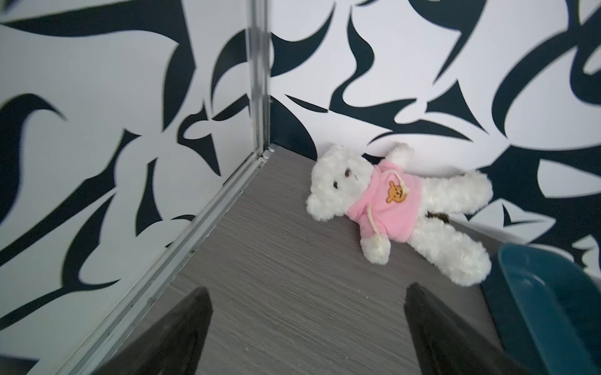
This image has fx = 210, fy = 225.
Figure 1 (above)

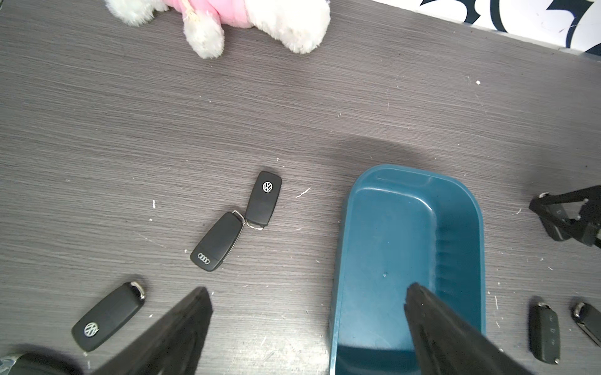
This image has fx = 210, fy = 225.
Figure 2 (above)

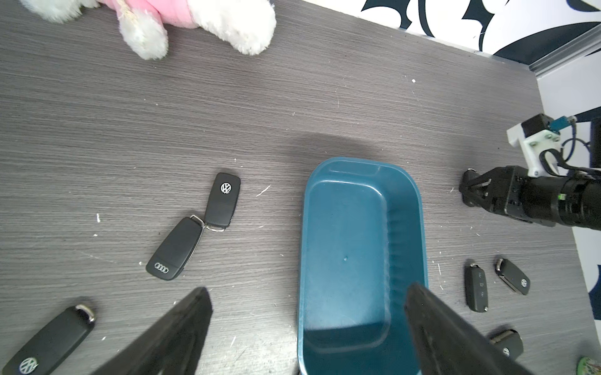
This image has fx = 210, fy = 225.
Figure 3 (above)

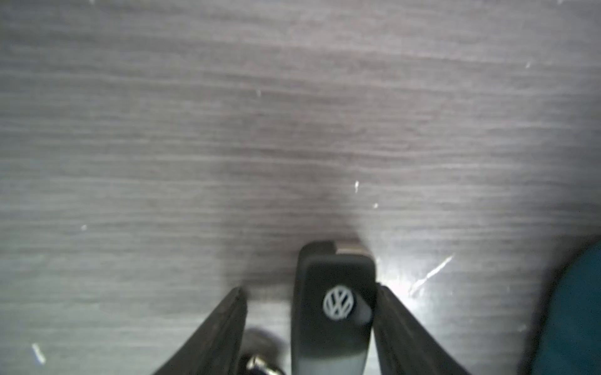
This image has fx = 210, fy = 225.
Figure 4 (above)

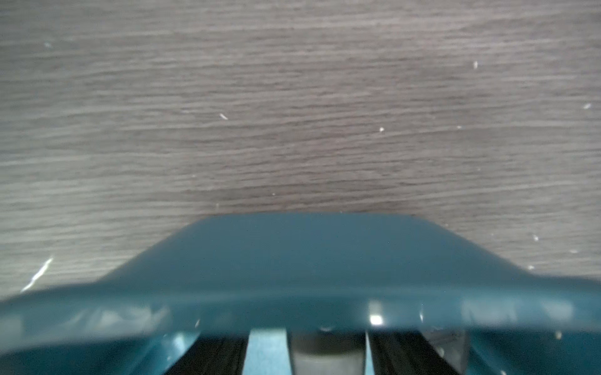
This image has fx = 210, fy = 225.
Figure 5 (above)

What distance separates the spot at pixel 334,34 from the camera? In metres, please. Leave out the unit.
0.079
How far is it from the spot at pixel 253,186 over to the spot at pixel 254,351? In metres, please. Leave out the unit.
0.073
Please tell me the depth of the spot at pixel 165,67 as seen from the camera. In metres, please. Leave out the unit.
0.079
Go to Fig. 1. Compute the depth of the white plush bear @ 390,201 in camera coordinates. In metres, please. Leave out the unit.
0.348
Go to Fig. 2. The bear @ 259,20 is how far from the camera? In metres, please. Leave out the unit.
0.268
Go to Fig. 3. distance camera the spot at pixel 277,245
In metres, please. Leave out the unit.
0.288
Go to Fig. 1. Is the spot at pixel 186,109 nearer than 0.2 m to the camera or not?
no
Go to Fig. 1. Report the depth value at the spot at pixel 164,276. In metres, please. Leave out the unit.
0.316
